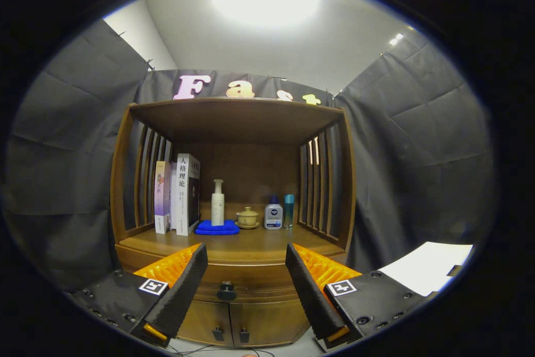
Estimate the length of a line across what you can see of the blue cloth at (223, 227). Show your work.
True size ≈ 12.3 cm
Edges: (197, 227), (238, 227)
Apparent size = 238 − 197 = 41 px
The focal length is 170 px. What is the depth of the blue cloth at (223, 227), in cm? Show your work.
Distance = focal length × true size ÷ apparent size = 170 × 12.3 ÷ 41 = 51.0 cm
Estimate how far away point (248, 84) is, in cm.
133.3
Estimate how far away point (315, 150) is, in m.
0.52
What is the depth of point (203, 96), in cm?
117.2
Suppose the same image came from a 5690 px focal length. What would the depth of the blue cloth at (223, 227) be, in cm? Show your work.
Distance = focal length × true size ÷ apparent size = 5690 × 12.3 ÷ 41 = 1707.0 cm
